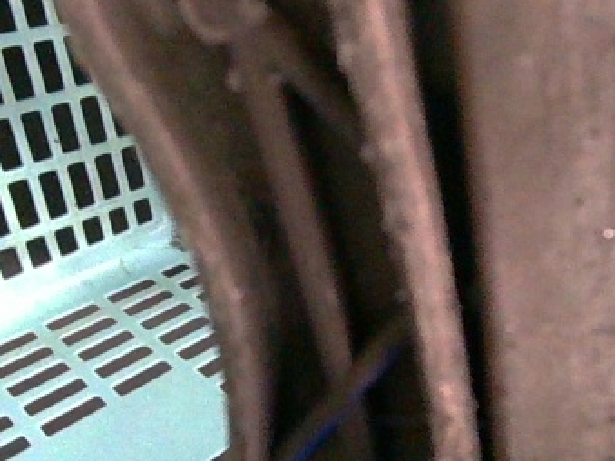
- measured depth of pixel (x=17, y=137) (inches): 12
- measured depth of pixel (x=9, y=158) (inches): 12
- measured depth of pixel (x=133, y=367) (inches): 11
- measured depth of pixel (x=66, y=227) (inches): 13
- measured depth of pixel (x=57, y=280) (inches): 13
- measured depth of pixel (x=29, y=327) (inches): 12
